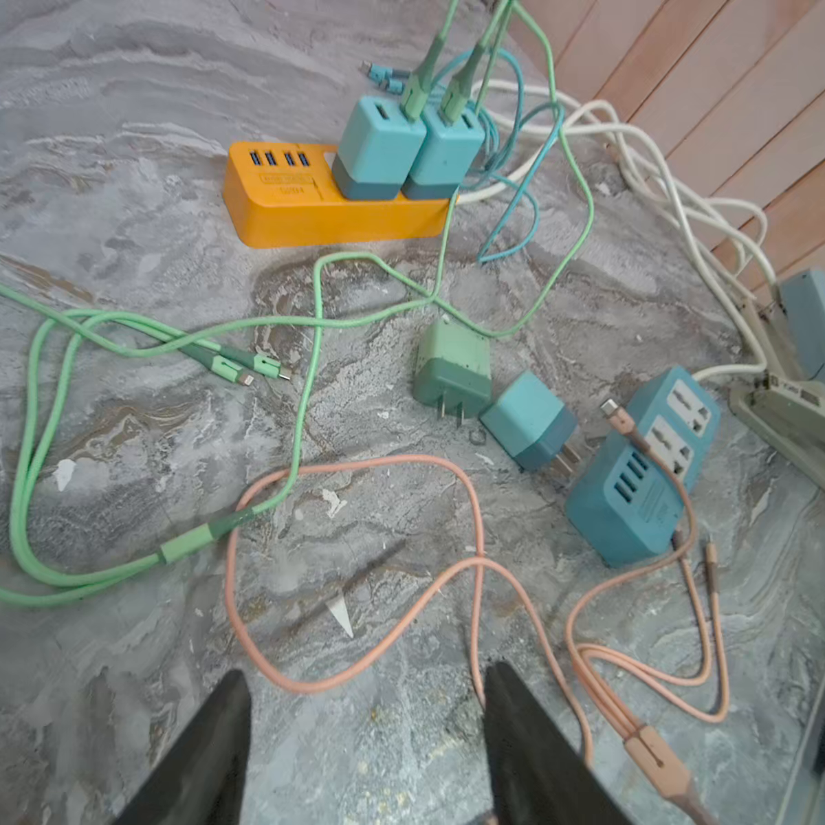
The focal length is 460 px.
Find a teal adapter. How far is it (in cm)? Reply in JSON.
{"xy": [382, 139], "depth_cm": 25.0}
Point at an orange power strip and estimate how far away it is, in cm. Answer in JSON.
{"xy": [286, 204], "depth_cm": 26.2}
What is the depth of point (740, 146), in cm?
51.2
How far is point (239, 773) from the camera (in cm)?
8.3
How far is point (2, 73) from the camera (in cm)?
26.5
